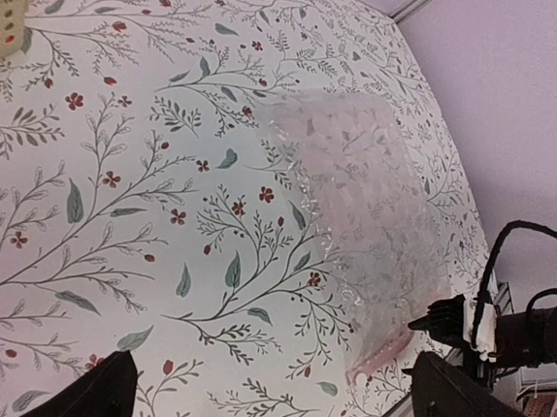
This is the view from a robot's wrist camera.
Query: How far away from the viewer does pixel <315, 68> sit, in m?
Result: 0.434 metres
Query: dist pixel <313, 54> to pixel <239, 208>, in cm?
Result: 28.0 centimetres
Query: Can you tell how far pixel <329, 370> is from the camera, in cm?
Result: 29.9 centimetres
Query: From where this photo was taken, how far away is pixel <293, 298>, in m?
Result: 0.302 metres
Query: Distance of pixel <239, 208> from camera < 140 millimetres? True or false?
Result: false
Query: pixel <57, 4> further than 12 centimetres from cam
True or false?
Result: true
